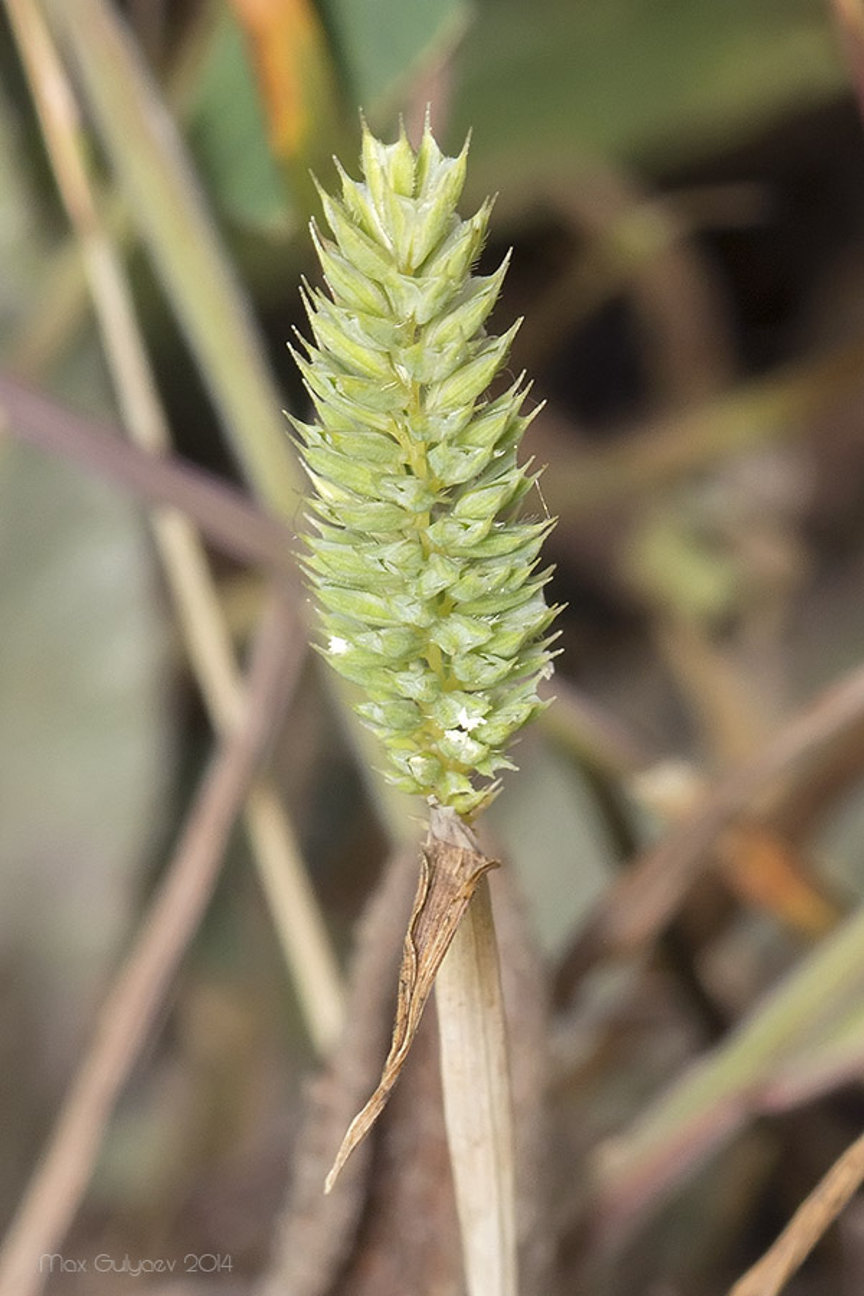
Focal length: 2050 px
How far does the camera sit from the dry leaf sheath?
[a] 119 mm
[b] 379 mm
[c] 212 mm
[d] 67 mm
[d] 67 mm
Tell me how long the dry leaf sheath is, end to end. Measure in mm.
12 mm
